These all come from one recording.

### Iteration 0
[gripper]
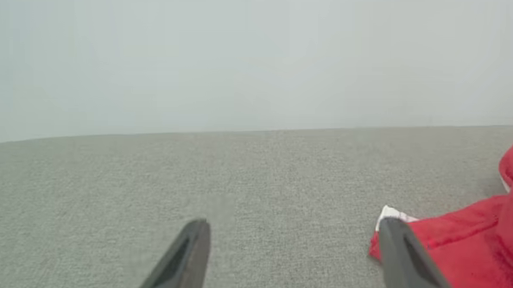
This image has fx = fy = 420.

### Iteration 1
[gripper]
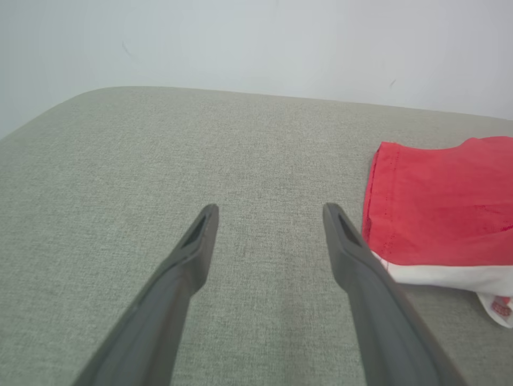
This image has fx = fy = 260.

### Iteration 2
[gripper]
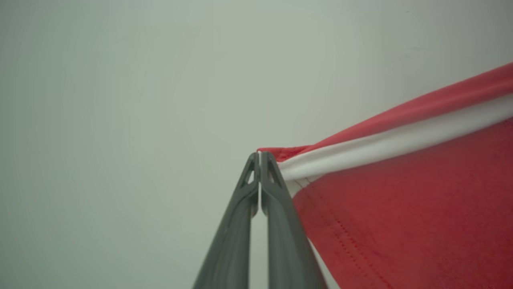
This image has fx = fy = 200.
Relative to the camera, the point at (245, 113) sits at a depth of forty-eight centimetres.
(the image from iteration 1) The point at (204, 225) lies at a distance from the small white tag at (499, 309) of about nineteen centimetres.
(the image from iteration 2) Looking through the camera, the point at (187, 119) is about forty-six centimetres away.
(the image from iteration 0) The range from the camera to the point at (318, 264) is twenty-three centimetres.
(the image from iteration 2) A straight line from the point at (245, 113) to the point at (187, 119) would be fourteen centimetres long.
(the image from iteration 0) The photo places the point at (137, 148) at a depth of forty-one centimetres.
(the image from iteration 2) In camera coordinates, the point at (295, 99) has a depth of forty-nine centimetres.
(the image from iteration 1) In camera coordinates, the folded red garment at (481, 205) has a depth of eighteen centimetres.
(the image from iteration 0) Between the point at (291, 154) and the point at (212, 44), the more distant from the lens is the point at (212, 44).
